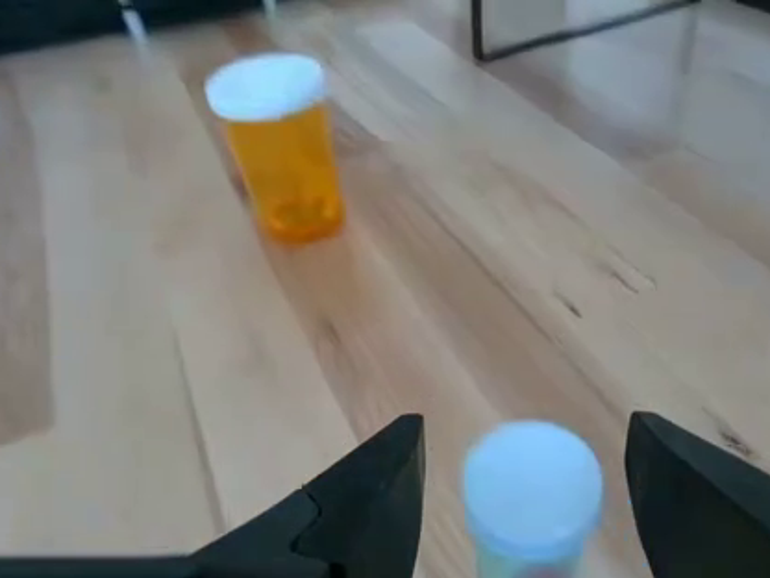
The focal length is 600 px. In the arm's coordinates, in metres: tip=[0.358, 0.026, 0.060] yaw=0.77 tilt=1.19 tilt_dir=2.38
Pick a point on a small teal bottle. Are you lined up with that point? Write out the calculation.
Small teal bottle: at (530, 530)
Where the gripper would land if it went straight down: (530, 458)
Gap right in the image ≈ -0.001 m
Gap up in the image ≈ -0.014 m
Image right, in the arm's axes = (cos(yaw), sin(yaw)) = (cos(0.77), sin(0.77)) = (0.718, 0.696)
Image up, in the arm's axes = (-sin(yaw), cos(yaw)) = (-0.696, 0.718)
Move = gap right · image right + gap up · image up = -0.001 · (0.718, 0.696) + (-0.014) · (-0.696, 0.718) = (0.009, -0.011) m
Target = tip + move = (0.358, 0.026) + (0.009, -0.011) = (0.367, 0.015) m
Length of the move = √(0.009² + (-0.011)²) = 0.014 m
Lined up (within 0.02 m)? 0.014 < 0.02, so yes
